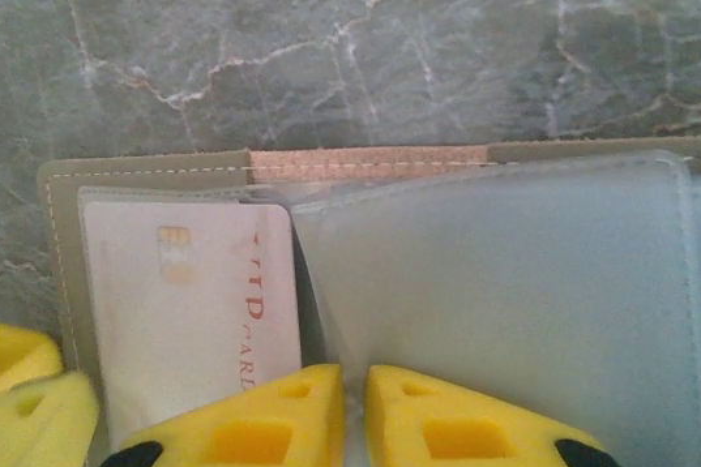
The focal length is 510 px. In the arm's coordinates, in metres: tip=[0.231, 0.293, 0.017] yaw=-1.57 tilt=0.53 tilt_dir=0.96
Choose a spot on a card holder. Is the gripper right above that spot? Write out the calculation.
Card holder: at (64, 179)
Where the gripper would land: (357, 385)
Offset right in the picture ≈ -0.077 m
Offset up in the picture ≈ 0.034 m
Picture right, in the arm's axes = (cos(yaw), sin(yaw)) = (cos(-1.57), sin(-1.57)) = (0.001, -1.000)
Picture up, in the arm's axes = (-sin(yaw), cos(yaw)) = (1.000, 0.001)
Move = offset right × picture right + offset up × picture up = -0.077 × (0.001, -1.000) + 0.034 × (1.000, 0.001) = (0.034, 0.077) m
New position = tip + move = (0.231, 0.293) + (0.034, 0.077) = (0.265, 0.370) m
Distance to move = √(0.034² + 0.077²) = 0.084 m
Lined up (within 0.02 m)? 0.084 ≥ 0.02, so no
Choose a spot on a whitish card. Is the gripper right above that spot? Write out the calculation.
Whitish card: at (195, 303)
Where the gripper would land: (357, 385)
Offset right in the picture ≈ -0.034 m
Offset up in the picture ≈ 0.012 m
Picture right, in the arm's axes = (cos(yaw), sin(yaw)) = (cos(-1.57), sin(-1.57)) = (0.001, -1.000)
Picture up, in the arm's axes = (-sin(yaw), cos(yaw)) = (1.000, 0.001)
Move = offset right × picture right + offset up × picture up = -0.034 × (0.001, -1.000) + 0.012 × (1.000, 0.001) = (0.012, 0.034) m
New position = tip + move = (0.231, 0.293) + (0.012, 0.034) = (0.243, 0.327) m
Distance to move = √(0.012² + 0.034²) = 0.036 m
Lined up (within 0.02 m)? 0.036 ≥ 0.02, so no
